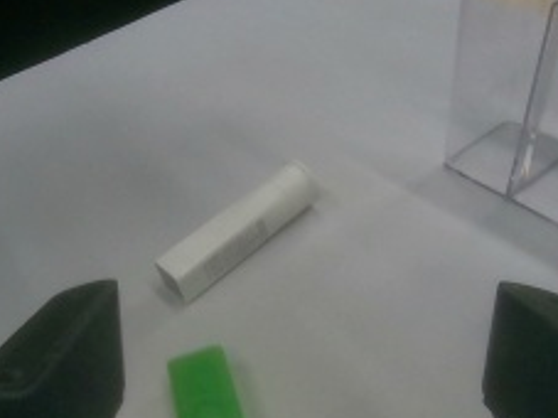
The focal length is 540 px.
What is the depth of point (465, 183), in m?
0.281
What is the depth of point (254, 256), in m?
0.267
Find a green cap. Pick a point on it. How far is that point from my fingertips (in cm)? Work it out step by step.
Where the fingertips would meet: pixel (297, 306), depth ≈ 11.2 cm
Green cap: pixel (210, 416), depth ≈ 19.6 cm
Forward = object depth - fingertip depth = 19.6 - 11.2 = 8.4 cm
Right of the fingertips ≈ -2.5 cm
Down from the fingertips ≈ 4.5 cm
Total distance = √(forward² + right² + down²) = √(8.4² + (-2.5)² + 4.5²) = 9.9 cm
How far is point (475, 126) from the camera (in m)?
0.258
